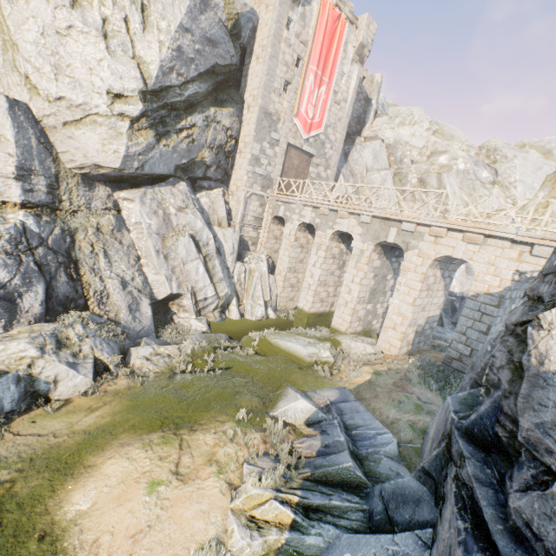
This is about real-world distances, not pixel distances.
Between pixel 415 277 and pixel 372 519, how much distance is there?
32.7ft

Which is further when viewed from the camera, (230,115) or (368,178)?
(368,178)

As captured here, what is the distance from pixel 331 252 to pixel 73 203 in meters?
13.9

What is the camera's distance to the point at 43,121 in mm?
13055

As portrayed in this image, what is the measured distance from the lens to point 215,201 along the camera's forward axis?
19422 mm

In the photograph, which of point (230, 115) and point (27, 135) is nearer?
point (27, 135)

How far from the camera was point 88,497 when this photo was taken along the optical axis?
19.0 ft

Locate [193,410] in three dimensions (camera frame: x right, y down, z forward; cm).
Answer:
(-246, 385, 809)

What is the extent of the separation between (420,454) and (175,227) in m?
15.2

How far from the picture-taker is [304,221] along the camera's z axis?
1855 centimetres

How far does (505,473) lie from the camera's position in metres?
3.96

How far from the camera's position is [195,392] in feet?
29.3

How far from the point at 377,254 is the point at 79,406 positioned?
47.4ft

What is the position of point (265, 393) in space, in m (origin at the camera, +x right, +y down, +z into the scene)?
(-0.43, 3.96, 9.57)

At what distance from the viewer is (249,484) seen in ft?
19.5

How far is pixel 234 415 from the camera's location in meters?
7.86

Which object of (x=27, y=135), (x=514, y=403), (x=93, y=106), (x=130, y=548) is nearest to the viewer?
(x=514, y=403)

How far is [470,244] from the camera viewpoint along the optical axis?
37.6 ft

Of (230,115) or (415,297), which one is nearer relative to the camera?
(415,297)

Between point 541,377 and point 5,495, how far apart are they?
32.8 feet

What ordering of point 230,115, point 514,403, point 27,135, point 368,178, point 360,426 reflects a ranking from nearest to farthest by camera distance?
1. point 514,403
2. point 360,426
3. point 27,135
4. point 230,115
5. point 368,178

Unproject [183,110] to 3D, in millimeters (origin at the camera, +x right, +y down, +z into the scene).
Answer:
(-5526, -9804, 16297)

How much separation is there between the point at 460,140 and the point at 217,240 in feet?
101
